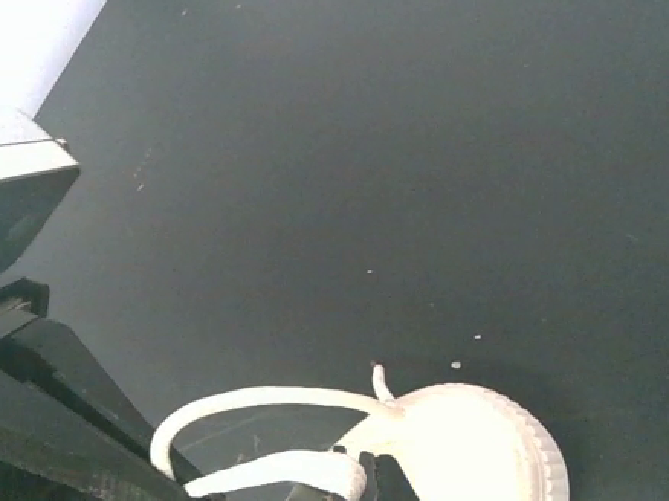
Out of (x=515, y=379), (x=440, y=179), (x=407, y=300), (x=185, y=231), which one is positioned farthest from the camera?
(x=185, y=231)

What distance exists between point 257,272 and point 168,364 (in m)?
0.085

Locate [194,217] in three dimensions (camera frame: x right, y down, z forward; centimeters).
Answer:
(-10.6, -2.5, 45.4)

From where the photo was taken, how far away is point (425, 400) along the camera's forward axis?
0.241 metres

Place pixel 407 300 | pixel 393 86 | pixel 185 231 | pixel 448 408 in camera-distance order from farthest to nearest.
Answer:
pixel 185 231 > pixel 393 86 > pixel 407 300 > pixel 448 408

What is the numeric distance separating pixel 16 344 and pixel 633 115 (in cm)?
29.7

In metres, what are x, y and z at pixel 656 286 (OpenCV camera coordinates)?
(0.141, 0.016, 0.260)

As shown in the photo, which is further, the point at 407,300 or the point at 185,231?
the point at 185,231

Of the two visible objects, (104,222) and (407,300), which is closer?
(407,300)

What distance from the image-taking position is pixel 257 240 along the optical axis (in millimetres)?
406

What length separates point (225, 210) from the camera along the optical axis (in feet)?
1.443

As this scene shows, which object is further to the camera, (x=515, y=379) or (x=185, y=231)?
(x=185, y=231)

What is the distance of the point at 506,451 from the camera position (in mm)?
218

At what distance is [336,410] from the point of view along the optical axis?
31.2cm

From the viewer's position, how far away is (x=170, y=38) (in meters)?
0.621

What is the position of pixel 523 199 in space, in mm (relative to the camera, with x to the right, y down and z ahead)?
(99, -27, 316)

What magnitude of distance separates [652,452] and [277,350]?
201 millimetres

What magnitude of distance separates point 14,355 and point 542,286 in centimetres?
22.6

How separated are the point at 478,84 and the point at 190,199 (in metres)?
0.232

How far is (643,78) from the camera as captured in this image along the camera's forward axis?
12.39 inches

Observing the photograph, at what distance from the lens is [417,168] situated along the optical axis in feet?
1.195

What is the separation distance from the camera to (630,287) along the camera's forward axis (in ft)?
0.872

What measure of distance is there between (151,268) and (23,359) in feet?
0.945
